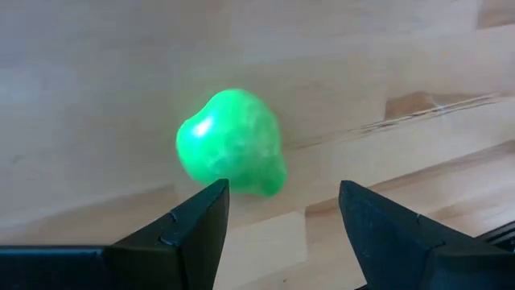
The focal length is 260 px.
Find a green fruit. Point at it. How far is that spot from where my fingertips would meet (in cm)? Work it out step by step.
Where the fingertips would meet: pixel (283, 193), depth ~ 11.0 cm
Green fruit: pixel (228, 142), depth ~ 10.7 cm
Forward = object depth - fingertip depth = 10.7 - 11.0 = -0.3 cm
Right of the fingertips ~ -2.3 cm
Down from the fingertips ~ -2.1 cm
Straight-line distance = sqrt(forward**2 + right**2 + down**2) = sqrt((-0.3)**2 + (-2.3)**2 + (-2.1)**2) = 3.1 cm
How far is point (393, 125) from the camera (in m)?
0.159
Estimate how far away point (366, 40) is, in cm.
13.3
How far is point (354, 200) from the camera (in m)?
0.089
